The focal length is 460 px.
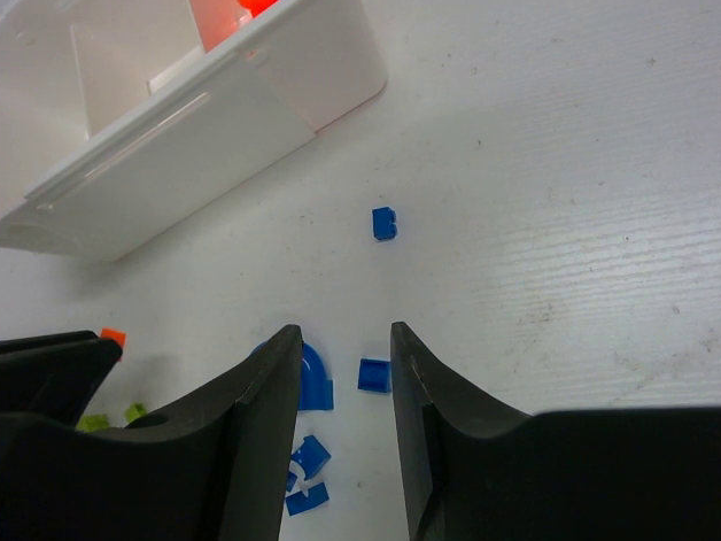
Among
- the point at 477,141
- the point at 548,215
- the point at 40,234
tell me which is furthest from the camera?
the point at 40,234

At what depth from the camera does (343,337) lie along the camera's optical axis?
250 mm

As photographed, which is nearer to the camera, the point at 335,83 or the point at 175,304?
the point at 335,83

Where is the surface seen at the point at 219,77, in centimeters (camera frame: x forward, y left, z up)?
(20.8, 6.4, 8.8)

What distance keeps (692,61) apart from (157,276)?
1.077 ft

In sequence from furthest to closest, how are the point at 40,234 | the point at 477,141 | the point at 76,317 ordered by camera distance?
the point at 76,317 > the point at 40,234 > the point at 477,141

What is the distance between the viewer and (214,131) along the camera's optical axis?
0.24 m

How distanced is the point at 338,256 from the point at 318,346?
5.2 centimetres

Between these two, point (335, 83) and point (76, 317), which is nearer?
point (335, 83)

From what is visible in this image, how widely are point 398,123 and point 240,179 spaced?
107mm

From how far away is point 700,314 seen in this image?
18.9 centimetres

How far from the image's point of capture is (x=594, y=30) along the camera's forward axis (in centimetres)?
23.0

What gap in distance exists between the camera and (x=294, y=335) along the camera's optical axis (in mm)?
130

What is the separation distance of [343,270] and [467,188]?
0.266 feet

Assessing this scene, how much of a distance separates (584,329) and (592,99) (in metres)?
0.11

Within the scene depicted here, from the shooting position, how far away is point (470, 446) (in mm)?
42

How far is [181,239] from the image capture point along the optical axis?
1.018 ft

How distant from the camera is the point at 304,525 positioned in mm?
236

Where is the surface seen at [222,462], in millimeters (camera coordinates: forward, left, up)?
(64, 20, -27)

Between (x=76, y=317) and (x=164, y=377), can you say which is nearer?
(x=164, y=377)

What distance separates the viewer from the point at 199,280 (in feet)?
0.98

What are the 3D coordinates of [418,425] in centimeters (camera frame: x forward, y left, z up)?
(7.3, -0.9, -2.5)
